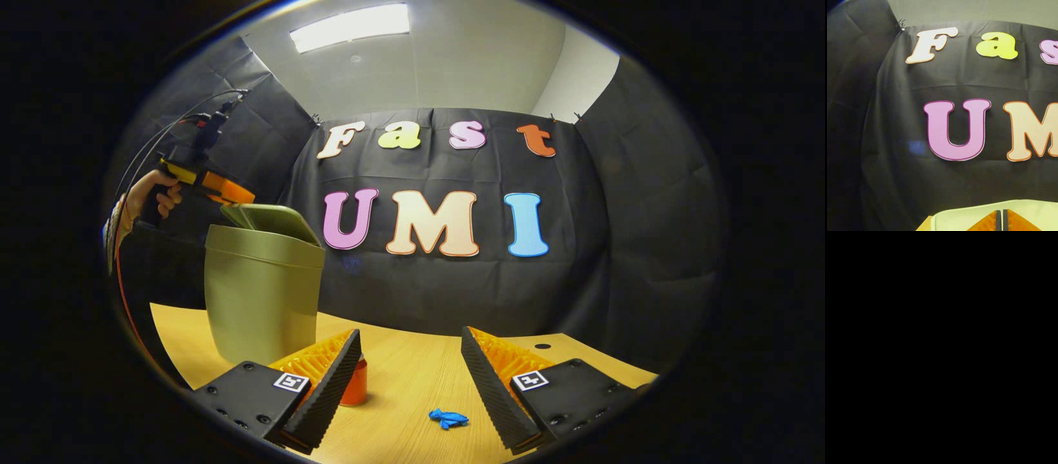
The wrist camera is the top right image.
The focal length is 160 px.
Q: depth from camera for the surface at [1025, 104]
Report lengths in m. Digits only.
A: 0.626
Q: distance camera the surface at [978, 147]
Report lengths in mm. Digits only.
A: 622
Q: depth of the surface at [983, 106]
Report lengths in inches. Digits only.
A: 25.9
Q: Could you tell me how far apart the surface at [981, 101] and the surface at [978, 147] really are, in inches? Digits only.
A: 8.8
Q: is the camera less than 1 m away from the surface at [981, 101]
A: Yes.
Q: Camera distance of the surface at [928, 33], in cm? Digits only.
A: 86.0
